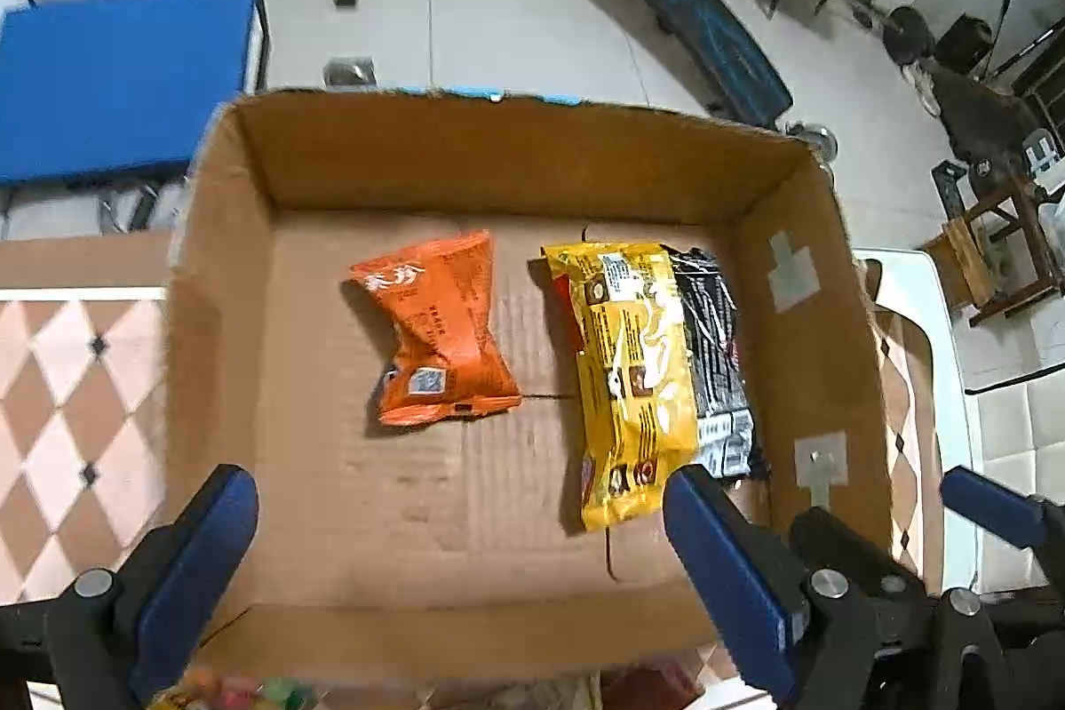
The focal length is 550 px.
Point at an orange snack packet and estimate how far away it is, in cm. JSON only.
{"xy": [436, 285], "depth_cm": 26.5}
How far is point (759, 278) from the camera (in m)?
0.298
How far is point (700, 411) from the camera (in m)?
0.255
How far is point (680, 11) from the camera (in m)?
1.307
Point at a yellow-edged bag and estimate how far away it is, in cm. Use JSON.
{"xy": [619, 290], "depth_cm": 26.9}
